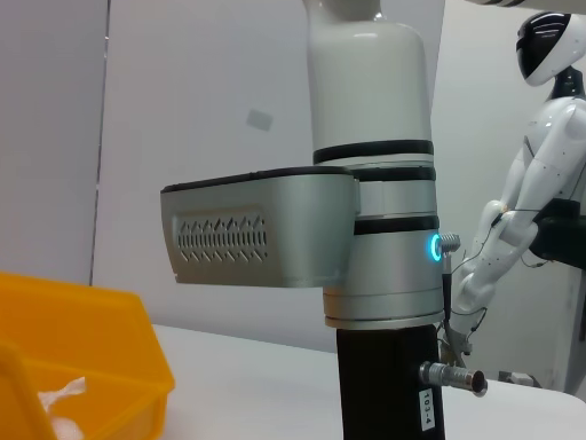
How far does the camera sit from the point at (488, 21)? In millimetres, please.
It's 2453 mm away.
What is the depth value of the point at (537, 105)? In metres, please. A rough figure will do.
Depth: 2.47 m.
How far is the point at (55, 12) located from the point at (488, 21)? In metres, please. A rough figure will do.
Approximately 1.96 m.
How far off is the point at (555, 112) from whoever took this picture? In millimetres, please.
I'd estimate 1891 mm.
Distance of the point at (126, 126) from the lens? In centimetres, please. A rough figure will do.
89 cm.
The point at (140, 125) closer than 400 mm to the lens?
nope
